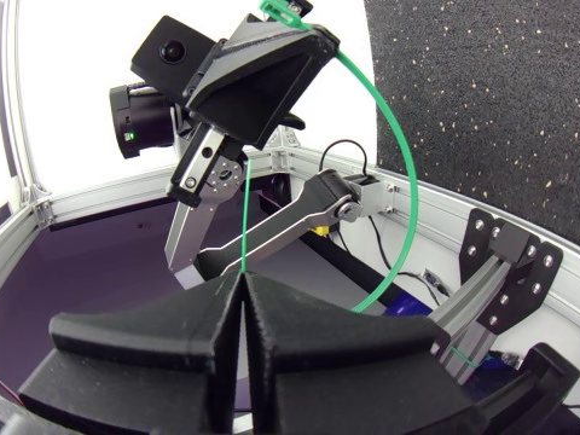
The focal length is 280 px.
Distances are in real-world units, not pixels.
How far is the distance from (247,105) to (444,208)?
1.165ft

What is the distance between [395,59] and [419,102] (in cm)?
8.4

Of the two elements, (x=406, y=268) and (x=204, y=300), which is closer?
(x=204, y=300)

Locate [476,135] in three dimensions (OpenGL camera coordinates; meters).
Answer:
(0.267, 0.106, -0.308)

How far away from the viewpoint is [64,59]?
0.430 meters

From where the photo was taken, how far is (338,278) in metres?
1.851

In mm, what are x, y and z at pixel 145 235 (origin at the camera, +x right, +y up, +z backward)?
(-1498, -199, -2591)

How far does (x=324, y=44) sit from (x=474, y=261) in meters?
0.375

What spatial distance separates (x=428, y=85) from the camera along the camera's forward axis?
0.349 m

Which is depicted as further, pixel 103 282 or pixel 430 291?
pixel 103 282

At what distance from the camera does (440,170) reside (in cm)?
38.4

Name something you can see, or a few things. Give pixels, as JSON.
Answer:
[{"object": "strap", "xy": [411, 180]}]

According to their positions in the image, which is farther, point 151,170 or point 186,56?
point 151,170

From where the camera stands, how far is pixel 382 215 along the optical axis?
1.791 ft

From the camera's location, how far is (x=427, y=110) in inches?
14.55

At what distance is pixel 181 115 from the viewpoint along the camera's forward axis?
0.206 m

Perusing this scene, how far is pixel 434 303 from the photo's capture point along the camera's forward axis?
1.477 ft

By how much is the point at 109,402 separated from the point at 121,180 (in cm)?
70.2
